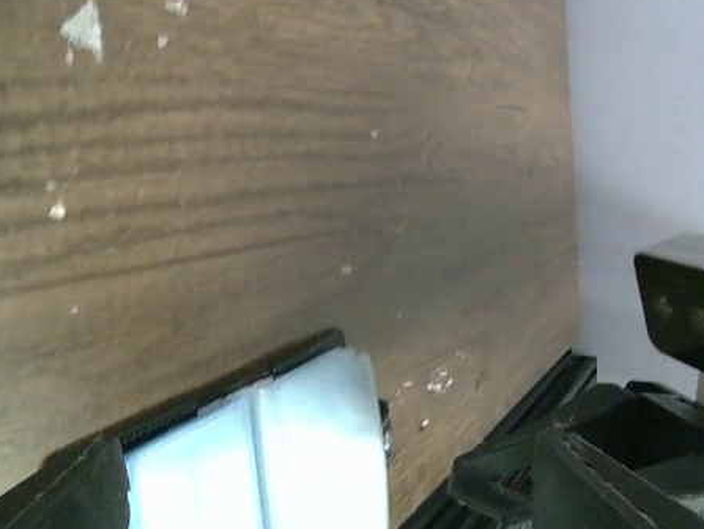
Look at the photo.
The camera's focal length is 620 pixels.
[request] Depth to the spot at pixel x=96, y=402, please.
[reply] About 19.3 centimetres
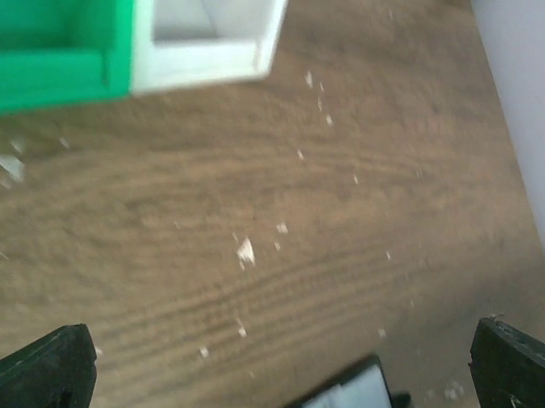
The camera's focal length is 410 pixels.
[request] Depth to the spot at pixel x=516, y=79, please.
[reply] About 75.0 centimetres
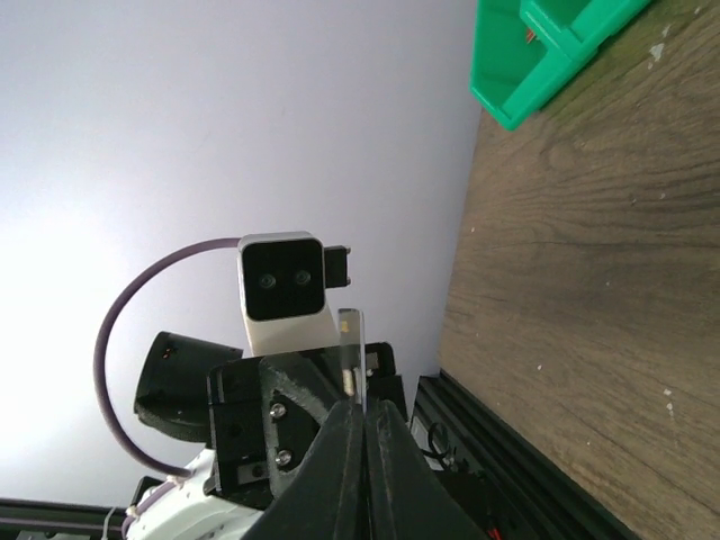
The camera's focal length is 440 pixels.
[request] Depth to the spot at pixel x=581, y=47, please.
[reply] About 35.6 centimetres
